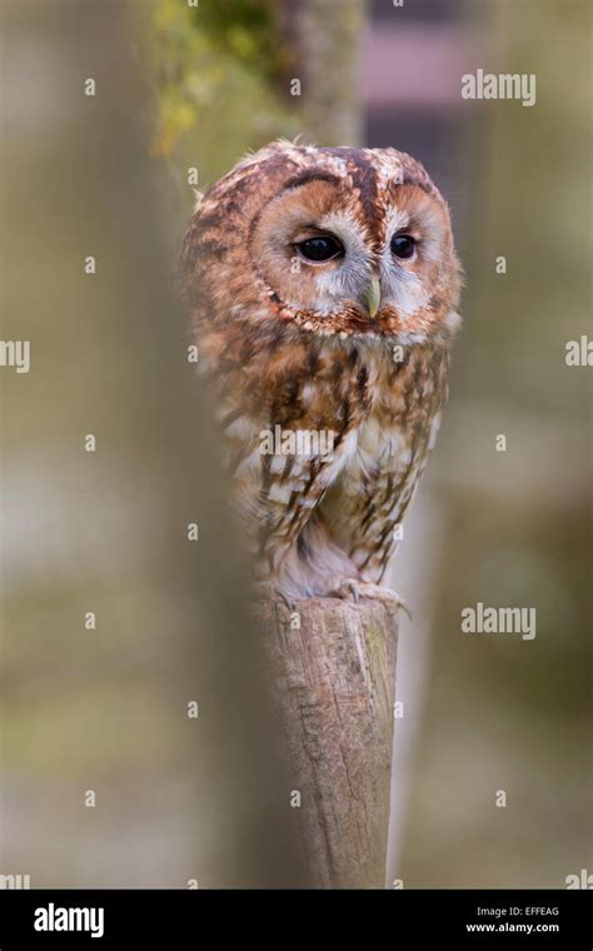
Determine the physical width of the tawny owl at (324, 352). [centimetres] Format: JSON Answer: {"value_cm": 15.8}
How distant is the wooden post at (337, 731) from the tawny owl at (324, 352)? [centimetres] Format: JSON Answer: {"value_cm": 25.6}
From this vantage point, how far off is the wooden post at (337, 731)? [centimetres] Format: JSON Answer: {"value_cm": 94.6}
